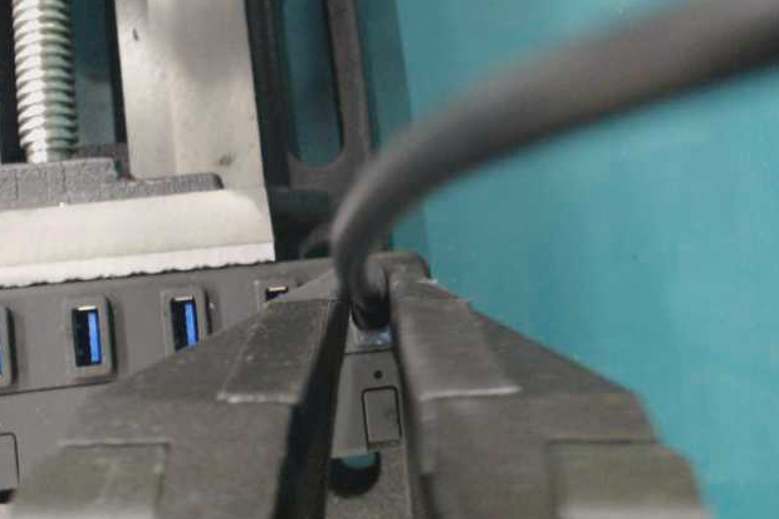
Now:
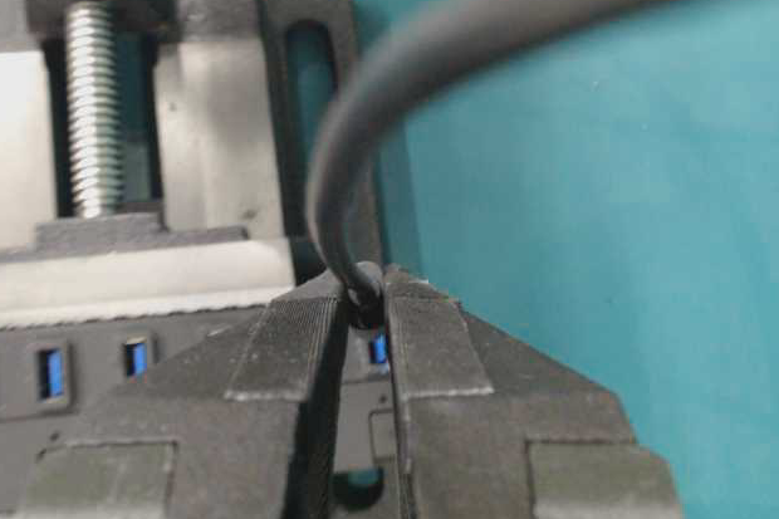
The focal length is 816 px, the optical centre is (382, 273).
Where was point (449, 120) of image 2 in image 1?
[454, 55]
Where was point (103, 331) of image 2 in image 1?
[50, 295]
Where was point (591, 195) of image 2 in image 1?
[612, 141]
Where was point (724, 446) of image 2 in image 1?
[756, 422]
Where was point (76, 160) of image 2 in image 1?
[21, 96]
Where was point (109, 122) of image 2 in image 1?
[59, 52]
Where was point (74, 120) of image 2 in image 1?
[19, 49]
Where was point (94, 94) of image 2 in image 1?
[42, 19]
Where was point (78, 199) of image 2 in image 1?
[24, 141]
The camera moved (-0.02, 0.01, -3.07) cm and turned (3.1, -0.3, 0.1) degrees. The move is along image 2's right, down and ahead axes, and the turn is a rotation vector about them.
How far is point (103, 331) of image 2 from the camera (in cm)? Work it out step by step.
Match in image 1: (50, 295)
Lens distortion: small
With the camera's turn undone = (50, 295) rotated by (-3.1, 0.3, -0.1) degrees = (54, 340)
Parallax in x = 54 − 103 = -49 px
Pixels from centre = 54 − 382 = -328 px
Depth = (focal length × move right − pixels from centre × move ahead) ÷ parallax = (816 × (-0.02) − (-328) × (-3.07)) ÷ (-49) = (-16.32 − 1006.96) ÷ (-49) = -1023.28 ÷ (-49) = 20.9 cm
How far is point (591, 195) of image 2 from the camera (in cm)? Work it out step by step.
Match in image 1: (612, 141)
Lens distortion: small
With the camera's turn undone = (612, 141) rotated by (-3.1, 0.3, -0.1) degrees = (615, 185)
Parallax in x = 615 − 591 = 24 px
Pixels from centre = 615 − 382 = 233 px
Depth = (focal length × move right − pixels from centre × move ahead) ÷ parallax = (816 × (-0.02) − 233 × (-3.07)) ÷ 24 = (-16.32 − (-715.31)) ÷ 24 = 698.99 ÷ 24 = 29.1 cm
